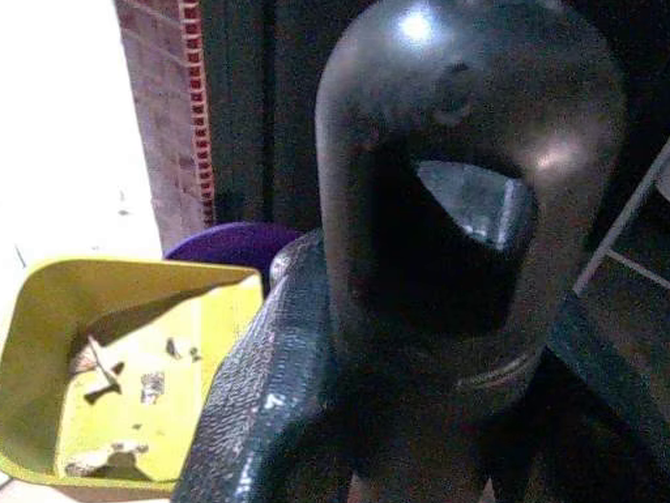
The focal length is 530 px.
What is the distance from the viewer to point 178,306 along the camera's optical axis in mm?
731

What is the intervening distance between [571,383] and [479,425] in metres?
0.012

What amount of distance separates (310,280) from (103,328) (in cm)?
72.4

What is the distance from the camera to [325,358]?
62 millimetres

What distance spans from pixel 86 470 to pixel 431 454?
2.132 feet

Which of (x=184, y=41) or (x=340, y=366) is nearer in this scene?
(x=340, y=366)

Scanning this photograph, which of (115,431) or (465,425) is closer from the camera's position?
(465,425)

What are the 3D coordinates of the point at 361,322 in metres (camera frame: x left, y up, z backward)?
(-0.003, -0.007, -0.058)

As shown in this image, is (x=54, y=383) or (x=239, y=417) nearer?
(x=239, y=417)

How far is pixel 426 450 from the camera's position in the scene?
0.066m

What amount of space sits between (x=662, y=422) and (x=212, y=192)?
0.775 metres

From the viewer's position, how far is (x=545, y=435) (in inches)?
2.45

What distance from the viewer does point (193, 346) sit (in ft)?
2.330

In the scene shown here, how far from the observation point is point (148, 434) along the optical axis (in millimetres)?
648

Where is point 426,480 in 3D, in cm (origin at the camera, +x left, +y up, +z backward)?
(-1.2, -3.0, -7.2)

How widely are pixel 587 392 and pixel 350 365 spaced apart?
2.6 cm

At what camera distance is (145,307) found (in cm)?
73.1

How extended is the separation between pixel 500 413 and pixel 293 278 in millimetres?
30

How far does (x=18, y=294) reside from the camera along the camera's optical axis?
615 millimetres

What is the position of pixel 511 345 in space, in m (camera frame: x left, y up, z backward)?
(-0.019, -0.010, -0.056)

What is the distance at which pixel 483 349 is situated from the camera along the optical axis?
55 millimetres
